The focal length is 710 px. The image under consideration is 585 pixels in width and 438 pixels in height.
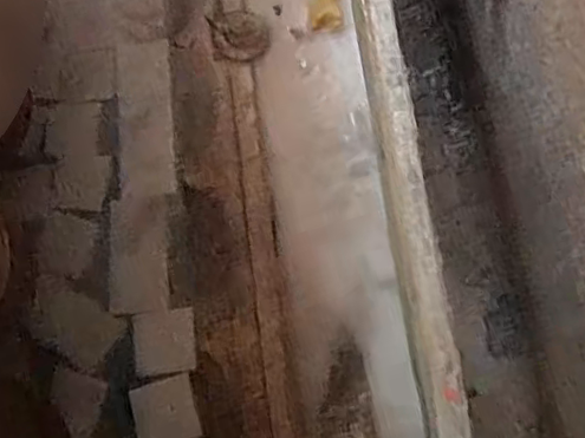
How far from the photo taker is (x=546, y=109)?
518 millimetres

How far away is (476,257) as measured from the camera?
0.83 metres

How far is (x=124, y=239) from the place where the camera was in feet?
1.86

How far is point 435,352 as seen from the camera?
0.40 m

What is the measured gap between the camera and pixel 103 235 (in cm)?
56.8

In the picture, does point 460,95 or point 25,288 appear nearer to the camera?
point 25,288

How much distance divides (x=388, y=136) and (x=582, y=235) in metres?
0.17

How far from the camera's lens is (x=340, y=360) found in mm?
536

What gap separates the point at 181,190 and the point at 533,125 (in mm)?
291

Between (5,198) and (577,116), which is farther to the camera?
(5,198)

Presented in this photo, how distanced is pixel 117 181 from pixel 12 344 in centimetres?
15.0

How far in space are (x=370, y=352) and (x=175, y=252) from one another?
6.73 inches

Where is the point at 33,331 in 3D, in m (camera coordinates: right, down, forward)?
(-0.198, 0.086, 0.539)

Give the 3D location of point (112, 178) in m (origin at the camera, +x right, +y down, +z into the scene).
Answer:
(-0.149, -0.033, 0.581)

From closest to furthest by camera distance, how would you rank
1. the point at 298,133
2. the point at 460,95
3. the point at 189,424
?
the point at 189,424, the point at 298,133, the point at 460,95

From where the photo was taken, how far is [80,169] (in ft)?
1.91

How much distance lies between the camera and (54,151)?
586 mm

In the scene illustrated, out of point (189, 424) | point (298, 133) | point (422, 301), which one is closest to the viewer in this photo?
point (422, 301)

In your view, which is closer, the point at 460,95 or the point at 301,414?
the point at 301,414

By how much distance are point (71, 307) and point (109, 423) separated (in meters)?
0.09

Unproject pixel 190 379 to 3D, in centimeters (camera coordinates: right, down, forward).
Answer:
(-7.6, 12.0, 53.2)

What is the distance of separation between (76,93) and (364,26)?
27.5 centimetres

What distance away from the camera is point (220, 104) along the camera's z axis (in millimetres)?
591
